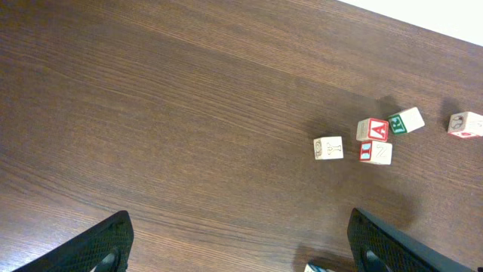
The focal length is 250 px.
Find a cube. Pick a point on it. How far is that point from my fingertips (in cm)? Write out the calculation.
Where the fingertips would meet: at (239, 223), depth ~ 9.5 cm
Cube: at (327, 144), depth ~ 34.2 cm
Ahead = object depth - fingertip depth = 34.2 - 9.5 = 24.7 cm
Right of the fingertips ~ 12.1 cm
Down from the fingertips ~ -2.2 cm
Straight-line distance = sqrt(ahead**2 + right**2 + down**2) = sqrt(24.7**2 + 12.1**2 + (-2.2)**2) = 27.6 cm
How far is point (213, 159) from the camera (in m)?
0.357
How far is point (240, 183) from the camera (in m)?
0.355
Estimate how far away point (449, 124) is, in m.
0.395
